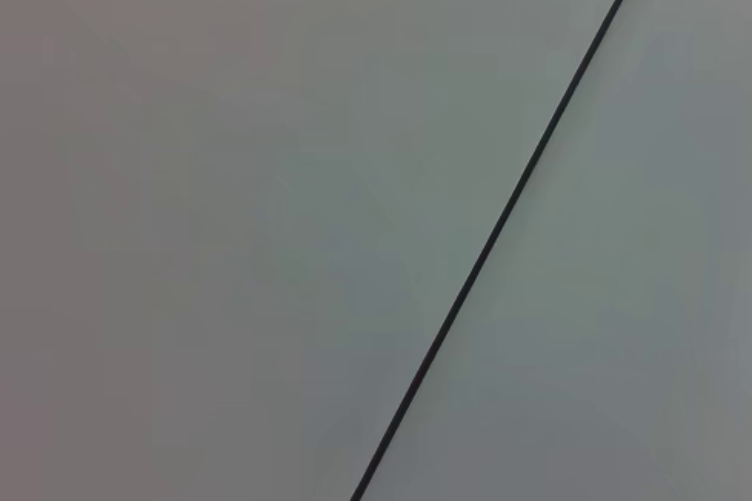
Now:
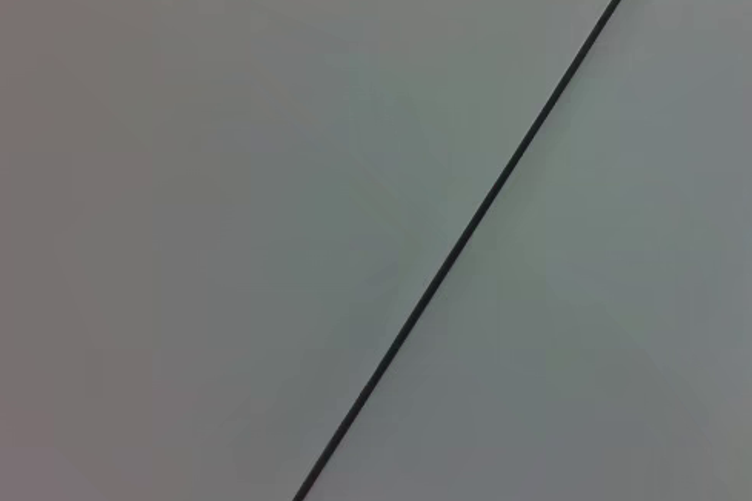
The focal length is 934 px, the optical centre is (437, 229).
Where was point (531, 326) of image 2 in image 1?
[514, 412]
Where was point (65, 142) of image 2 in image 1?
[53, 273]
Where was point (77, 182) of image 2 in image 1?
[67, 310]
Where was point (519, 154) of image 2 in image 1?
[489, 245]
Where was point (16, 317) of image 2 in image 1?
[14, 447]
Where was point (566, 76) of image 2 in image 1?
[529, 167]
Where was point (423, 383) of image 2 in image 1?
[413, 477]
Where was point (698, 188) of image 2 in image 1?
[663, 265]
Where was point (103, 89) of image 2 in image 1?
[88, 219]
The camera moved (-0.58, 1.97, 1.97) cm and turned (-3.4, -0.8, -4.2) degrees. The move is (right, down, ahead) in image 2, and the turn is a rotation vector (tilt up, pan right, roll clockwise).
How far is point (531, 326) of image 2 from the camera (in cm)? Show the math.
Same point in image 1: (514, 412)
Lens distortion: small
Corrected for the turn = (514, 412) rotated by (3.4, 0.8, 4.2) degrees = (515, 361)
Shift in y = 361 − 326 = 35 px
Pixels from centre = 361 − 229 = 132 px
Depth = (focal length × move down − pixels from centre × move ahead) / shift = (934 × 1.97 − 132 × 1.97) / 35 = (1839.98 − 260.04) / 35 = 1579.94 / 35 = 45.1 cm
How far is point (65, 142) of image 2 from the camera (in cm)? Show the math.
Same point in image 1: (53, 273)
Lens distortion: small
Corrected for the turn = (53, 273) rotated by (3.4, 0.8, 4.2) degrees = (68, 190)
Shift in y = 190 − 142 = 48 px
Pixels from centre = 190 − 229 = -39 px
Depth = (focal length × move down − pixels from centre × move ahead) / shift = (934 × 1.97 − (-39) × 1.97) / 48 = (1839.98 − (-76.83)) / 48 = 1916.81 / 48 = 39.9 cm
